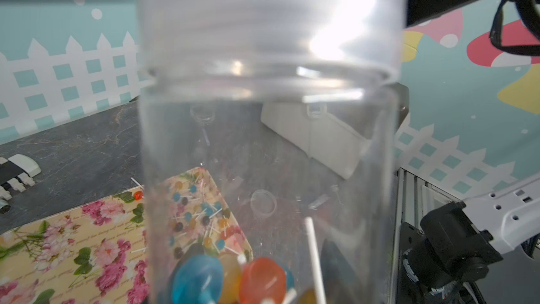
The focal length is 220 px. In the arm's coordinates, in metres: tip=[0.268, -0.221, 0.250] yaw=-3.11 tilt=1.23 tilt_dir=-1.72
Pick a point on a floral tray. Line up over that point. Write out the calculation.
Floral tray: pixel (65, 281)
Going straight down, the gripper lands at: (259, 255)
Offset right in the image ≈ -0.118 m
Offset up in the image ≈ 0.019 m, ignoring height (the point only appears below the landing spot because of the viewpoint)
Image right, in the arm's axes = (cos(yaw), sin(yaw)) = (cos(-3.11), sin(-3.11)) = (-1.000, -0.032)
Image up, in the arm's axes = (-sin(yaw), cos(yaw)) = (0.032, -1.000)
Move = offset right × image right + offset up × image up = -0.118 × (-1.000, -0.032) + 0.019 × (0.032, -1.000) = (0.119, -0.015) m
Goal = tip + move = (0.268, -0.221) + (0.119, -0.015) = (0.387, -0.236) m
Distance to move = √(0.119² + (-0.015)²) = 0.120 m
Lined up to begin with (within 0.02 m)? 0.120 ≥ 0.02, so no
